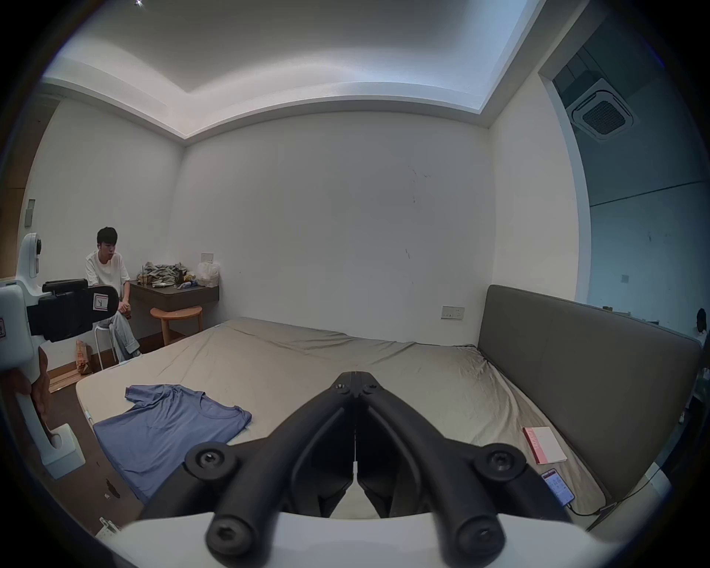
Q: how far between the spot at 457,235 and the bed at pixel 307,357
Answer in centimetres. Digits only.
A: 129.5
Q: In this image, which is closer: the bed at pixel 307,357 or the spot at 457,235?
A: bed at pixel 307,357
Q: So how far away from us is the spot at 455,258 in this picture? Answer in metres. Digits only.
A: 1.402
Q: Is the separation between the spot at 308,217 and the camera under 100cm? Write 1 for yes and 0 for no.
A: 0
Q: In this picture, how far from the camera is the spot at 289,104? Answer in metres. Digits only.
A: 1.327
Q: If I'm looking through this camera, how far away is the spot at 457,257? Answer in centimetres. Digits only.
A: 139.9
